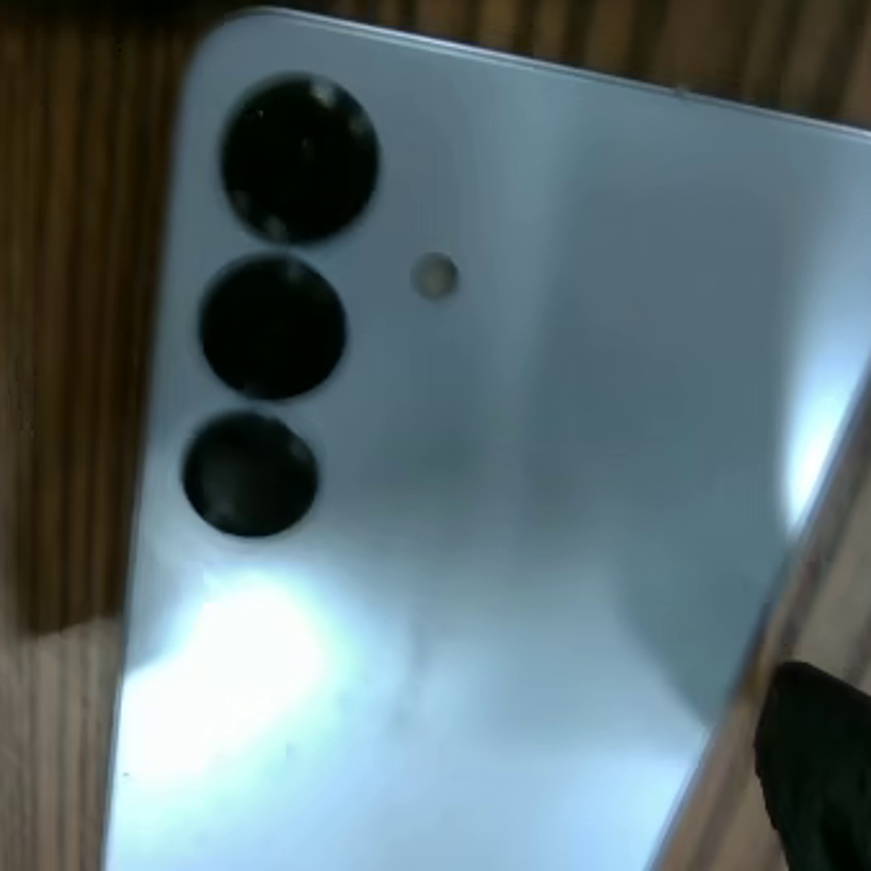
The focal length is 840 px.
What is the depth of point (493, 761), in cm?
11.1
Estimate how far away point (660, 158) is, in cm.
8.3
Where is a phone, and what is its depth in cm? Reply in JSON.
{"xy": [537, 277], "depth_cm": 8.8}
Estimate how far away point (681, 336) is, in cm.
8.9
